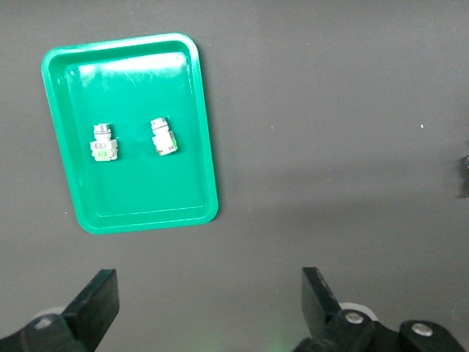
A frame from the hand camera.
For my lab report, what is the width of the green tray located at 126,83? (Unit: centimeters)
26.2 cm or so.
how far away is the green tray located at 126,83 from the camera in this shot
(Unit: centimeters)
Roughly 54.8 cm.
